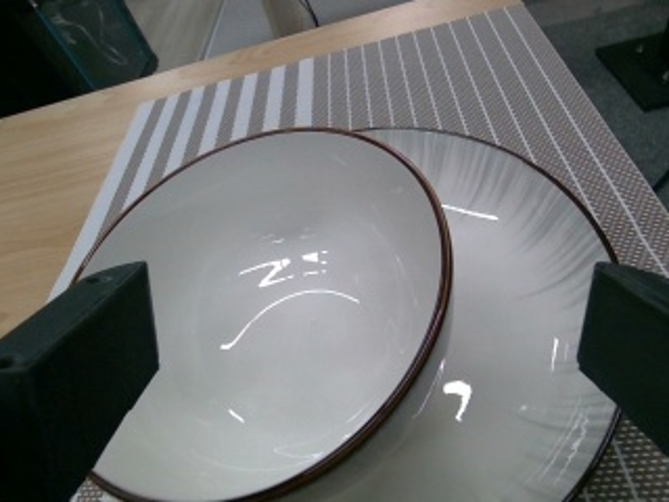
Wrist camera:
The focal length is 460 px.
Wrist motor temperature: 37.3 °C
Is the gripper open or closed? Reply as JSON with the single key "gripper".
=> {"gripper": "open"}
Tell me the distance from the camera to the white plate @ (523, 314). In centimetres, please. Reply in plain English.
=> I'd say 16.6 cm.
Estimate the real-world distance between the spot at pixel (314, 392) and the white plate @ (523, 314). In centimetres, please. Reply in plain English.
=> That's roughly 8.3 cm.
Where along the depth axis is the spot at pixel (1, 235), counting from the camera? In centimetres, please. Reply in plain English.
=> The camera is 31.0 cm from the spot at pixel (1, 235).
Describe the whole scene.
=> A pale bowl with a dark brown rim sits tilted on a matching plate, both glossy and reflecting light. They rest on a grey and white striped placemat on a light wooden table. Two dark gripper fingers come in from the left and right edges, and a grey floor is partly visible in the background.
In terms of distance to the camera, which is greater: the striped placemat @ (473, 72) or the spot at pixel (314, 392)? Reply in plain English.
=> Farther: the striped placemat @ (473, 72)
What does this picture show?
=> It shows a robot gripper's view of a glossy pale bowl and plate with brown rims, set on a striped placemat on a wooden table.
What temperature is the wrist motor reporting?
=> The wrist motor is reporting 37.3 °C.
